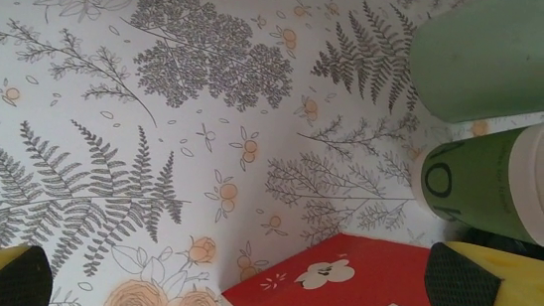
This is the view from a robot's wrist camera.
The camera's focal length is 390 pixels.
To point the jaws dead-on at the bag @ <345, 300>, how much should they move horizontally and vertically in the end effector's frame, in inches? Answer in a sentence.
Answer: It's 2 in right and 4 in down in the gripper's frame.
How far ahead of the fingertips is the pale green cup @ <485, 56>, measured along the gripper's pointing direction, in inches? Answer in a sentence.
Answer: Counting only the direction the gripper points, the pale green cup @ <485, 56> is ahead of the jaw tips by 8 in.
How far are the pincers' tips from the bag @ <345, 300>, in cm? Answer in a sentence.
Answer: The Euclidean distance from the gripper fingertips to the bag @ <345, 300> is 13 cm.
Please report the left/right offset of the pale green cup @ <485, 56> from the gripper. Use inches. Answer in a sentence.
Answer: To be in line with the pale green cup @ <485, 56>, the fingertips should slide 7 in right.
